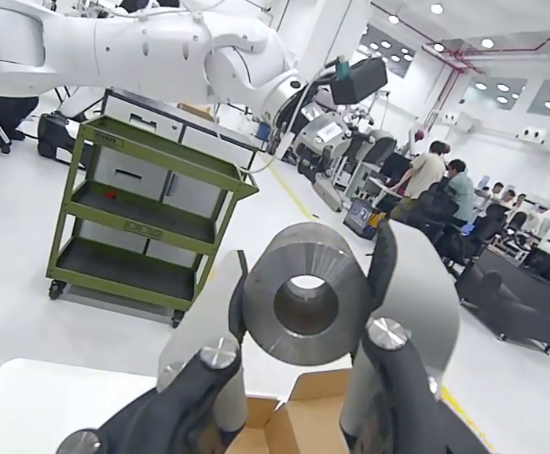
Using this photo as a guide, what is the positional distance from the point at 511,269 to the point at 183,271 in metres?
2.73

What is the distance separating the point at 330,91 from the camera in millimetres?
421

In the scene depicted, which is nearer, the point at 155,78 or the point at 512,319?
the point at 155,78

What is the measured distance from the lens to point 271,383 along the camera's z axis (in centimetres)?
159.7

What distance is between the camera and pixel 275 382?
1605mm

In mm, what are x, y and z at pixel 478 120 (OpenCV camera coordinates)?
(3535, -1871, 6418)

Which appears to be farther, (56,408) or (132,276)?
(132,276)

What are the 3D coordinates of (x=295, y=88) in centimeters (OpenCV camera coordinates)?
(2.4, -17.4, 48.0)

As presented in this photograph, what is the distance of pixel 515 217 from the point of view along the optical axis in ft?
11.96

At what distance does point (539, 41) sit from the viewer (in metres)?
5.60

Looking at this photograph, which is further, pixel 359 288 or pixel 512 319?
pixel 512 319

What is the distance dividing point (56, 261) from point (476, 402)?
2346 millimetres

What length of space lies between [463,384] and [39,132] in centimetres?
341.2

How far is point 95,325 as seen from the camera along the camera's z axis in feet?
5.05

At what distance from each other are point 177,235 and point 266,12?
600.3 cm

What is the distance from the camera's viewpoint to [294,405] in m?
0.60

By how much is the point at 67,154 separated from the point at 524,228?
13.876 ft

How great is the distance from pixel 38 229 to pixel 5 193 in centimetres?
42.2

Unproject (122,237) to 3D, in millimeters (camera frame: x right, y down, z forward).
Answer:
(-744, 51, 1842)

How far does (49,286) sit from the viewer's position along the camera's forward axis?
165.2cm

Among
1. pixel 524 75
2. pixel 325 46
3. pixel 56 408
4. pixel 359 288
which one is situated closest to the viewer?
pixel 359 288

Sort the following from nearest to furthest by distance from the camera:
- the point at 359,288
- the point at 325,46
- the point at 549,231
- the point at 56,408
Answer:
1. the point at 359,288
2. the point at 56,408
3. the point at 549,231
4. the point at 325,46

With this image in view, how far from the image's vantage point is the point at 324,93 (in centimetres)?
44.4
